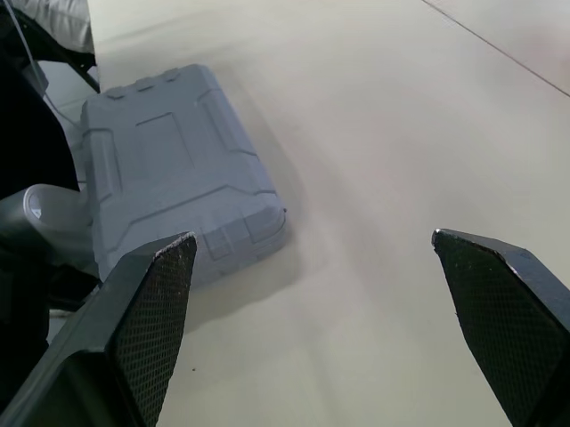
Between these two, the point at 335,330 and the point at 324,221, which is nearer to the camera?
the point at 335,330

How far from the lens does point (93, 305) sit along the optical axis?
2.41 inches

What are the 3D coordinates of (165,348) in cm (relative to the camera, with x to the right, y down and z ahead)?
(-2.5, 2.9, 7.4)

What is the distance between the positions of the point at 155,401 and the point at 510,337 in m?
0.07

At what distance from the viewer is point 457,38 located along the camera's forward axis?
0.35 metres

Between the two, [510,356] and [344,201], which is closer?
[510,356]

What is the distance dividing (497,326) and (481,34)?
38.4 centimetres

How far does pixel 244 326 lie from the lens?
0.21 metres

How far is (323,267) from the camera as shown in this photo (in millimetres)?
225

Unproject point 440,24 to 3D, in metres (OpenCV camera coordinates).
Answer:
(0.168, -0.204, 0.371)

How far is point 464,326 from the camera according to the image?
0.282ft

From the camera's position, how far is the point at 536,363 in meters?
0.06

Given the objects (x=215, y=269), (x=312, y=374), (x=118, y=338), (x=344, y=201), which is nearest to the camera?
(x=118, y=338)

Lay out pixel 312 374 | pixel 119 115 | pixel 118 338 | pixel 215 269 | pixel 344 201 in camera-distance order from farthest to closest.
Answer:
pixel 119 115
pixel 344 201
pixel 215 269
pixel 312 374
pixel 118 338

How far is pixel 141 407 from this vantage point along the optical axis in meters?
0.06

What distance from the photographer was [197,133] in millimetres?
261

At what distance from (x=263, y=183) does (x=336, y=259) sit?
6.8cm

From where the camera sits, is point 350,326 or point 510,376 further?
point 350,326

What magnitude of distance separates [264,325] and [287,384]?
0.04 metres

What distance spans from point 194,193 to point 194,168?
0.02 meters

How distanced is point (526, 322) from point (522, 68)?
0.34 metres

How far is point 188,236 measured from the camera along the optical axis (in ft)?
0.32

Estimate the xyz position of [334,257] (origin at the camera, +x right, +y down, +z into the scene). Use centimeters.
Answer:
(3.2, 2.9, 22.7)
